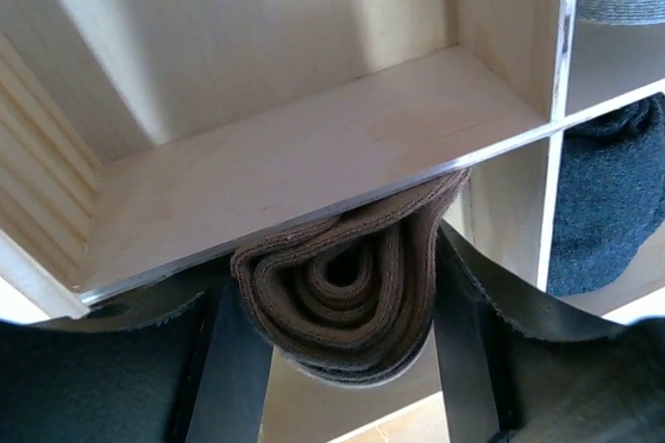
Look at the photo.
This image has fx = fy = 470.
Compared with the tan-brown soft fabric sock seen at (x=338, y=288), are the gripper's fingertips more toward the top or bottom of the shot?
top
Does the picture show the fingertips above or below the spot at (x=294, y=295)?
above
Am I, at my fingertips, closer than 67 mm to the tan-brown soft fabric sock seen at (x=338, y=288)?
yes
